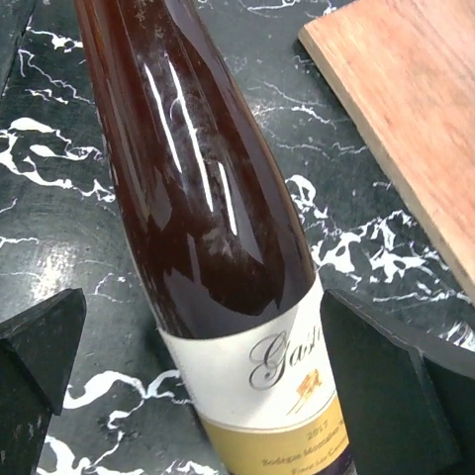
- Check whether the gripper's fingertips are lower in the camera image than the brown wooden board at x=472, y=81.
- yes
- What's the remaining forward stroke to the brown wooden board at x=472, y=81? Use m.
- about 0.208 m
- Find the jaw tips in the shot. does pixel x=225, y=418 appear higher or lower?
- lower
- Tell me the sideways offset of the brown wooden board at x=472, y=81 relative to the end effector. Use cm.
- right by 20.1 cm
